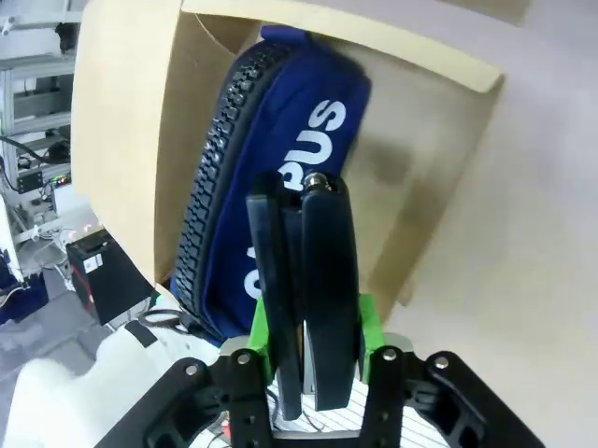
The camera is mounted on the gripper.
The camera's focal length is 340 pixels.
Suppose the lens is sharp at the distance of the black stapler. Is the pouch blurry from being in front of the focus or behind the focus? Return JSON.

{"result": "behind the focus"}

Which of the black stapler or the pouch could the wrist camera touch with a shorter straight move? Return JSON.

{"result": "the black stapler"}

